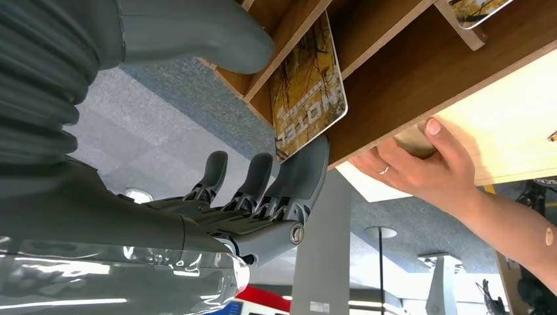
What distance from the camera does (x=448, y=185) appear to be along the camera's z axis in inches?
11.67

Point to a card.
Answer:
(309, 86)
